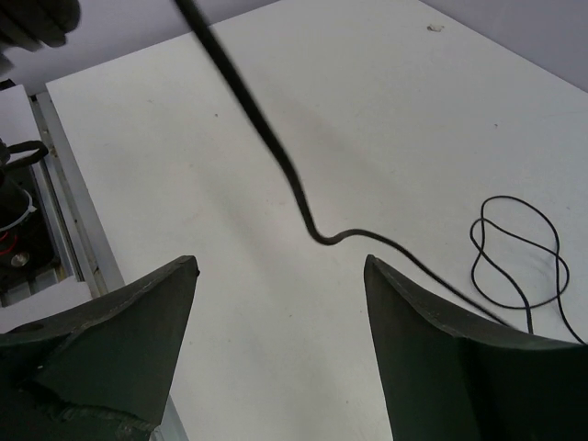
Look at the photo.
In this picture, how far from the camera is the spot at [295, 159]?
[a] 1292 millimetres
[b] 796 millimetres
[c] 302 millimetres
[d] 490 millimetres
[d] 490 millimetres

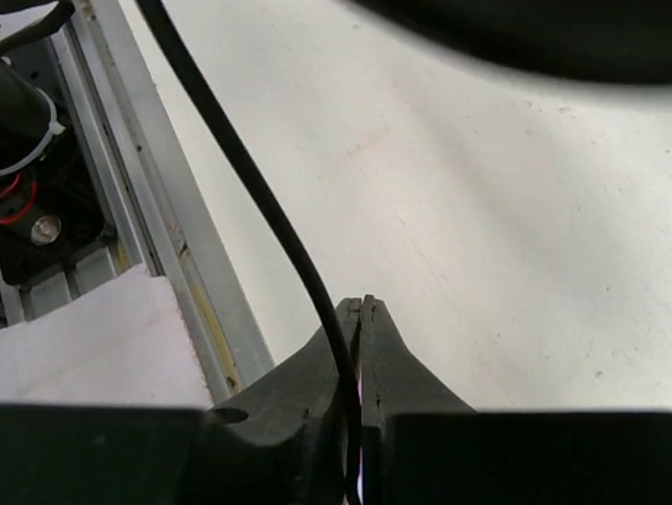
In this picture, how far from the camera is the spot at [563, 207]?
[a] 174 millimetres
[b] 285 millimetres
[b] 285 millimetres

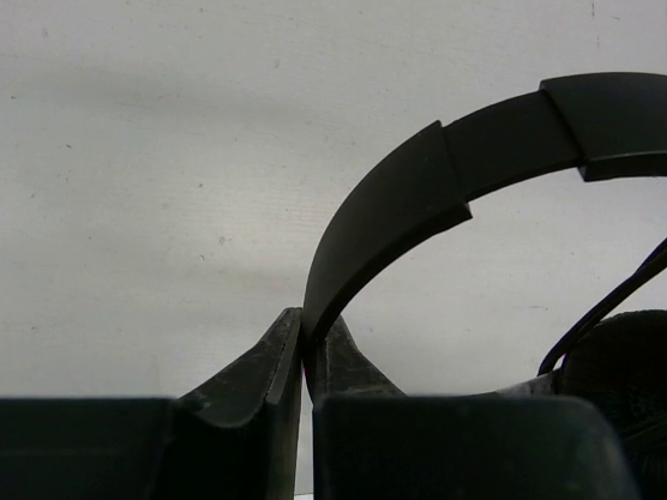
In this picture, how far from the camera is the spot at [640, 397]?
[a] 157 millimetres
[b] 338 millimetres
[a] 157 millimetres

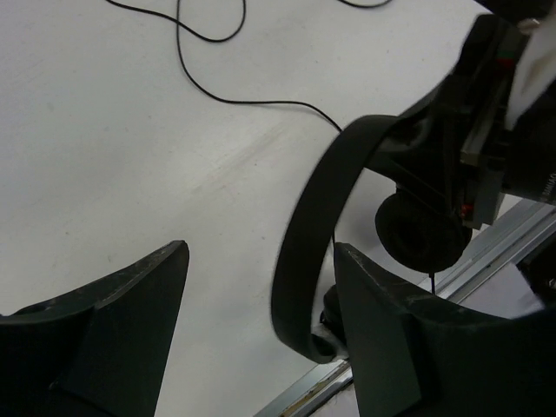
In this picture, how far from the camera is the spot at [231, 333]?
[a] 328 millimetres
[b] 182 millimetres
[a] 328 millimetres

